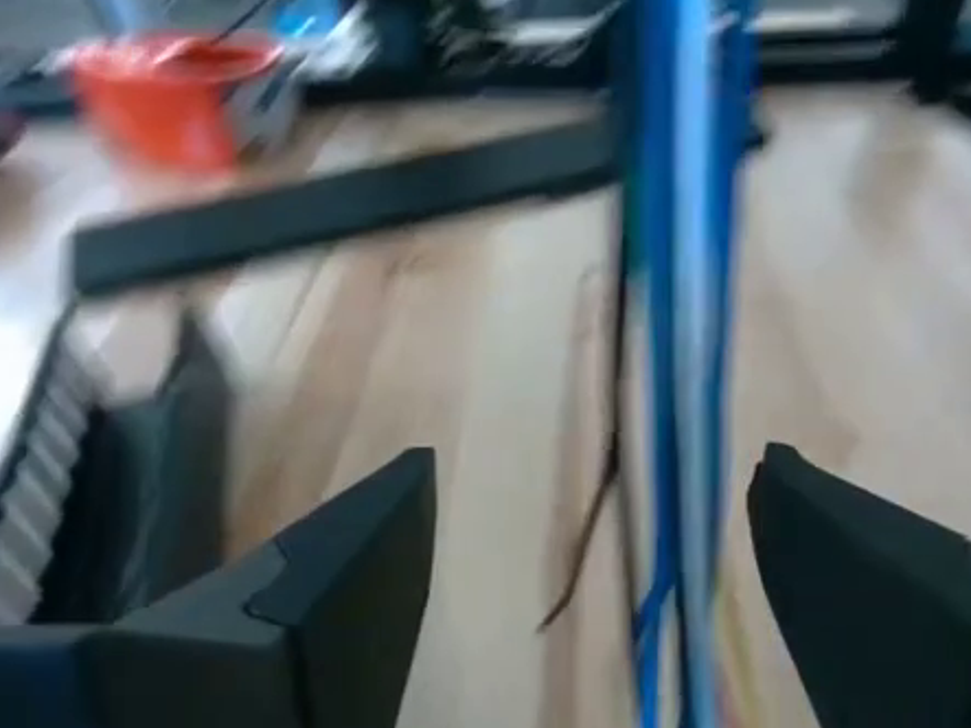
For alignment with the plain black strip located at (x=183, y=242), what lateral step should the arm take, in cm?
left 18.4cm
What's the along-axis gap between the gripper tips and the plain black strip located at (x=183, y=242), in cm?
~26.2cm
